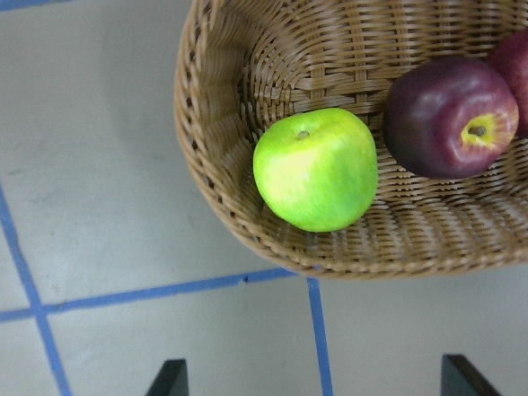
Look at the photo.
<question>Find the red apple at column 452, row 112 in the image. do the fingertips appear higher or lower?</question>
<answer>lower</answer>
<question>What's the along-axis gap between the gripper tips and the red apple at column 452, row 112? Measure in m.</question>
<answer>0.098 metres</answer>
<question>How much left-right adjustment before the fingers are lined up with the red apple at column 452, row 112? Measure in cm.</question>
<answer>right 8.8 centimetres</answer>
